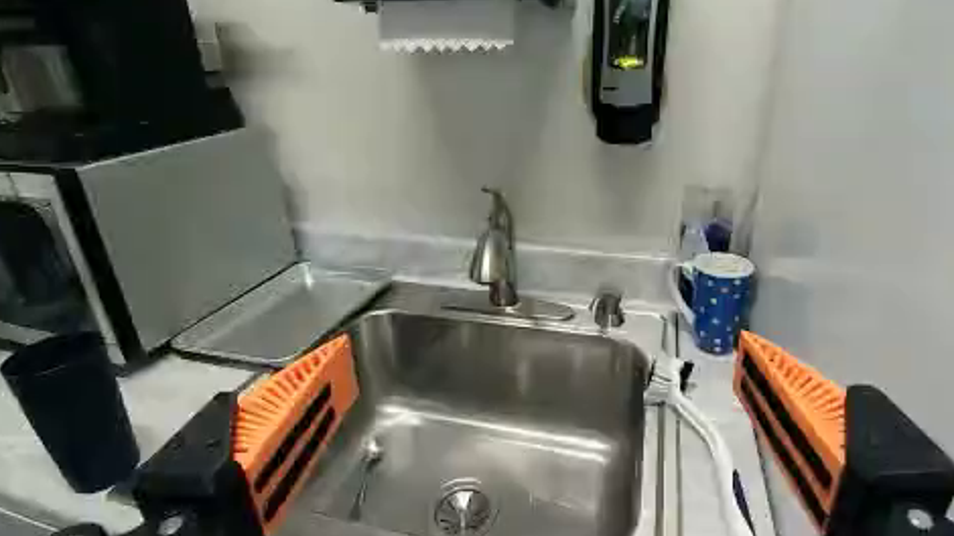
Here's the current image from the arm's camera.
### If you stood behind the camera looking the way it points, which hand would be on the side of the tapering black cup: left or right?
left

### Would someone who claims the tapering black cup lies right of the image centre be mistaken?
yes

### A hand reaching in from which edge of the photo is less likely to knock the flat metal tray @ 287,311, left or right?
right

